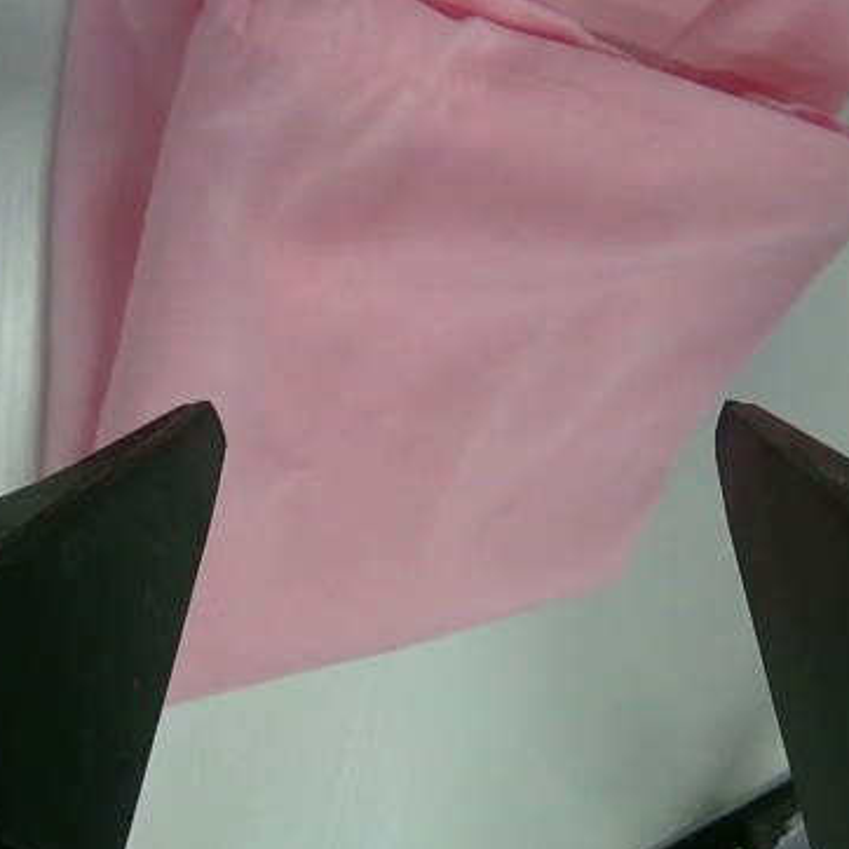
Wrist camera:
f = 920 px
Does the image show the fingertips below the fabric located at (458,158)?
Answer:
yes
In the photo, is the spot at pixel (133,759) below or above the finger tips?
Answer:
below
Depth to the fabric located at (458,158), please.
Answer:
9.1 in
